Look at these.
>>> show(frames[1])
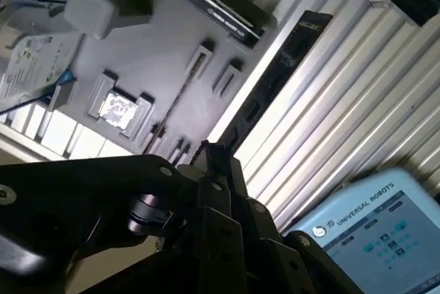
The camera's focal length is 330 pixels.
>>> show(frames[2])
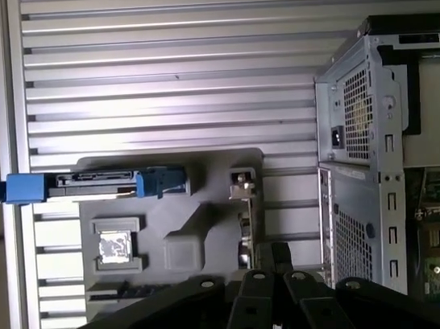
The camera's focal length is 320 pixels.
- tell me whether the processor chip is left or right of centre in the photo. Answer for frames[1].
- Left
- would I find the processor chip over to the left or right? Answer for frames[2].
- Left
